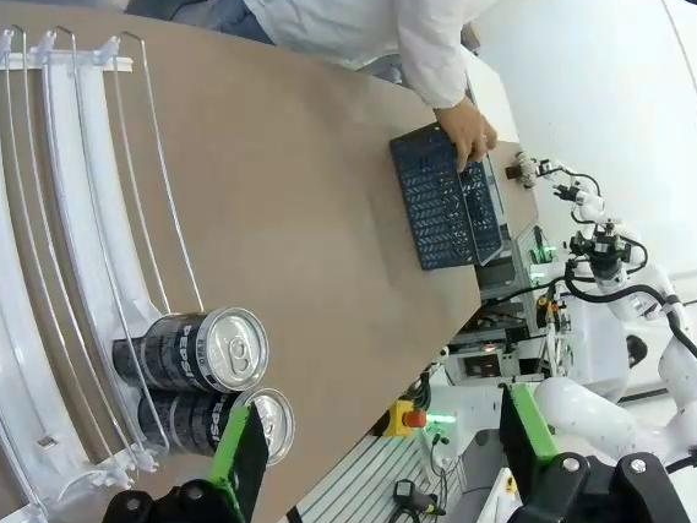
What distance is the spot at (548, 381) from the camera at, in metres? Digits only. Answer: 0.890
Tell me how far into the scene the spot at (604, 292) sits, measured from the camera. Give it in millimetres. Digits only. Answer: 999
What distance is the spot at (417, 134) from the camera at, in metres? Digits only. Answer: 0.830
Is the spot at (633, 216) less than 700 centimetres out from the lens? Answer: yes
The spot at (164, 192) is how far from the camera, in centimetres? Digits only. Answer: 42.6
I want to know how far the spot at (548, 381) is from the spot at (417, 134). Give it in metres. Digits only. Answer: 0.598
